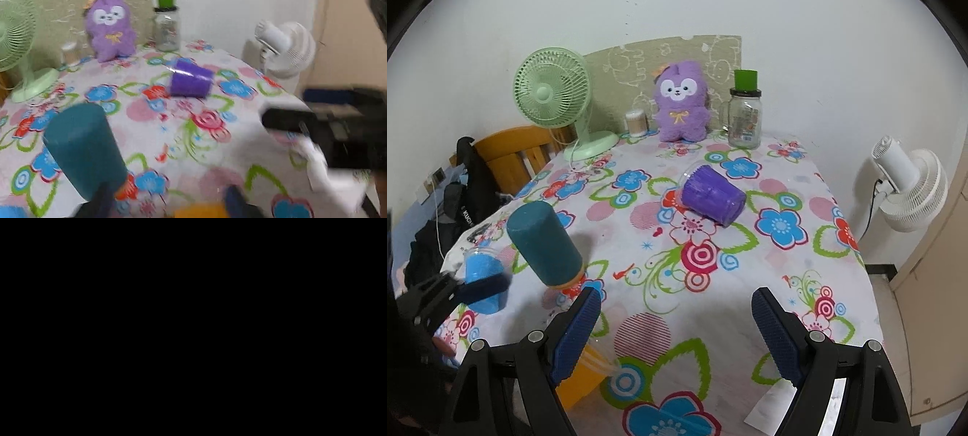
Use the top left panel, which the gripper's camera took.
Q: What's the purple cup near (191, 81)'s width in m? Leave out the unit.
A: 0.073
Q: Straight-line distance, the dark teal cup near (85, 147) to the purple cup near (191, 81) in m? Leave out the unit.
A: 0.222
Q: Which one is farther, camera-wise: the purple cup near (191, 81) or the dark teal cup near (85, 147)?
A: purple cup
